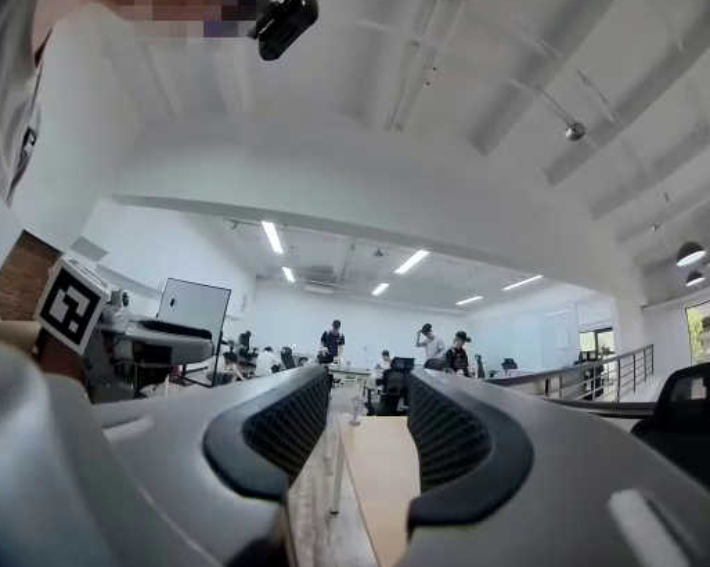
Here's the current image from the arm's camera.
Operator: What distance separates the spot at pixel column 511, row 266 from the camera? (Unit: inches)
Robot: I'd say 78.2 inches.
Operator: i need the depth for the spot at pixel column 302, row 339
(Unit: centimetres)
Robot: The depth is 585.8 centimetres.
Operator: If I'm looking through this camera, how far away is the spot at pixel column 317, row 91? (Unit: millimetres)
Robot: Roughly 1660 millimetres from the viewpoint.
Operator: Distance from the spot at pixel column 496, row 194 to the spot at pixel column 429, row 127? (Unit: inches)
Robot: Best guess: 44.6 inches.
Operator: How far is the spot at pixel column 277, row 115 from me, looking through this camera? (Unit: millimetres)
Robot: Close to 1780 millimetres.
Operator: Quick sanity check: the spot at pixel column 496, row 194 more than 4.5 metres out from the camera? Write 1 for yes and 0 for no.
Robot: 0
